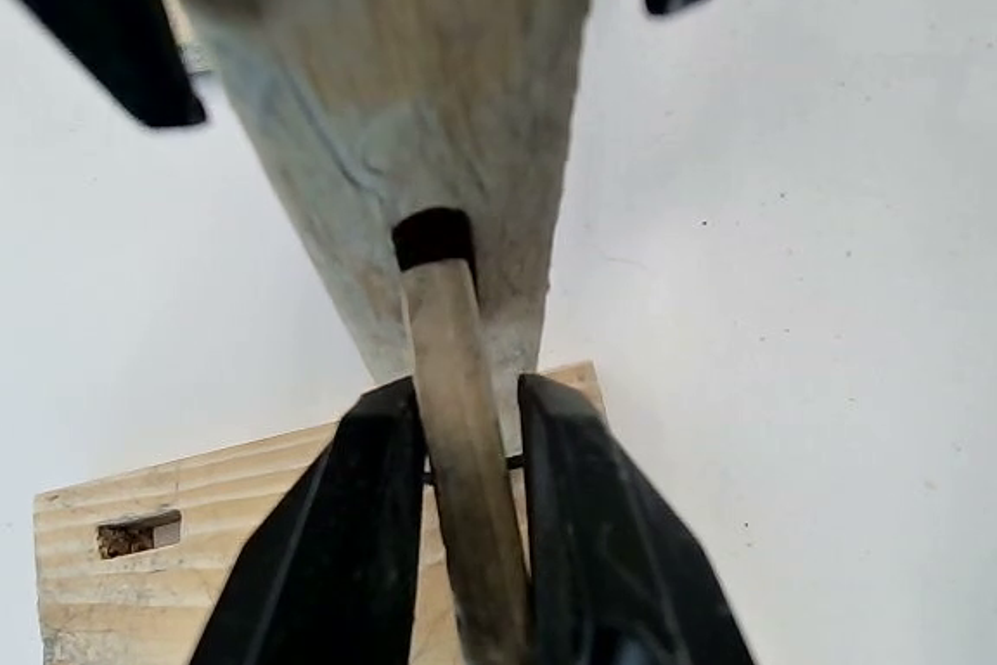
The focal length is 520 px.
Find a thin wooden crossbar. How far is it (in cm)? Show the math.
Location: (464, 473)
Edges: (437, 495), (509, 483)
Size in pixels = sqrt((509 - 437)^2 + (495 - 483)^2) = 73 px
Actual size: about 1.1 cm
Distance = focal length * actual size / size in pixels = 520 * 1.1 / 73 = 7.8 cm
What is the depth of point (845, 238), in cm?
19.9
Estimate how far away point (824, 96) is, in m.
0.210
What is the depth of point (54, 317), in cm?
25.1
